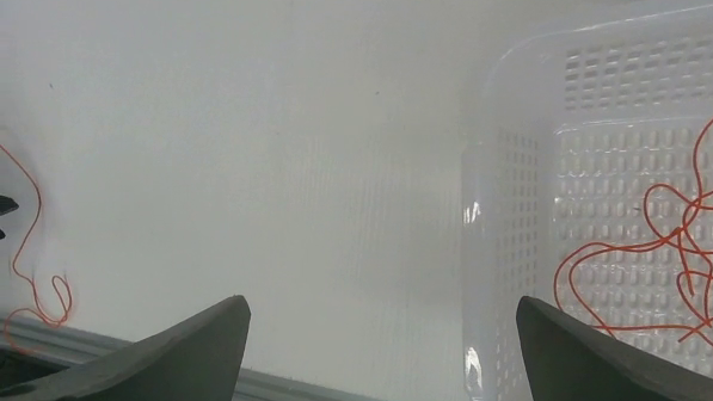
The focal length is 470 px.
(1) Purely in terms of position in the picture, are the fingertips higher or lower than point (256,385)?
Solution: Higher.
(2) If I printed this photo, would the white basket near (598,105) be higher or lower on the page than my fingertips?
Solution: Higher.
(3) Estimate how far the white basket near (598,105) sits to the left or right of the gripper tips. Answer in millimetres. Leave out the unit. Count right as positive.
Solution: 142
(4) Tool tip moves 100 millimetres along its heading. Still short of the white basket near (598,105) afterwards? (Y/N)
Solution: Y.
